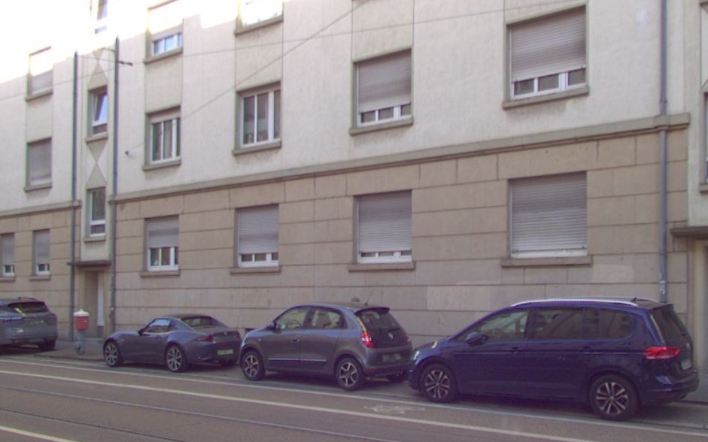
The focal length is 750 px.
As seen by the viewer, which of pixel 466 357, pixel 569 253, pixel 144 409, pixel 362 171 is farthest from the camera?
pixel 362 171

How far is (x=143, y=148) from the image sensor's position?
23703 mm

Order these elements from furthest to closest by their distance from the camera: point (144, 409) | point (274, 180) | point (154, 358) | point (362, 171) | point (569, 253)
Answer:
point (274, 180) > point (362, 171) > point (154, 358) > point (569, 253) > point (144, 409)

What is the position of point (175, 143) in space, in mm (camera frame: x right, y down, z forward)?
(-5439, -2253, 23083)

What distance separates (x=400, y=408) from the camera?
1100 cm

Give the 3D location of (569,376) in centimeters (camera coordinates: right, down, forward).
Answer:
(307, 216, 1057)

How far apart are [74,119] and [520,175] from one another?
55.7ft

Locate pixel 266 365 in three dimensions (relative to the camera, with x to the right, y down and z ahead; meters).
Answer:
(-1.71, 2.76, 14.58)

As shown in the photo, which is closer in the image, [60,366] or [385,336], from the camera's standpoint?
[385,336]

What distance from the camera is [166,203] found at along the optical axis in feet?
74.5

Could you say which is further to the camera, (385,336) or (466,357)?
(385,336)

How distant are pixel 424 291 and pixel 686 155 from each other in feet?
19.7

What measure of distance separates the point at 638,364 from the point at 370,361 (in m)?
4.72

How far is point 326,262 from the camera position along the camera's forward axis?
18.6 metres

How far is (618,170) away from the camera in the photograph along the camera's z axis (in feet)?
47.3

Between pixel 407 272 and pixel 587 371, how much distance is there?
7.20 meters

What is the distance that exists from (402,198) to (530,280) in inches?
150

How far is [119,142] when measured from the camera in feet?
80.2

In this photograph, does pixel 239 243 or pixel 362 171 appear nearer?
pixel 362 171

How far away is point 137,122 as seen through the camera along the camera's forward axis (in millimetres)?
23971

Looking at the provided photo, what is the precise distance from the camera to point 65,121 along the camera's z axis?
26596mm

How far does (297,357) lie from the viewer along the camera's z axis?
13995mm

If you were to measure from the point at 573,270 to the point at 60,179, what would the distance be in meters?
19.0
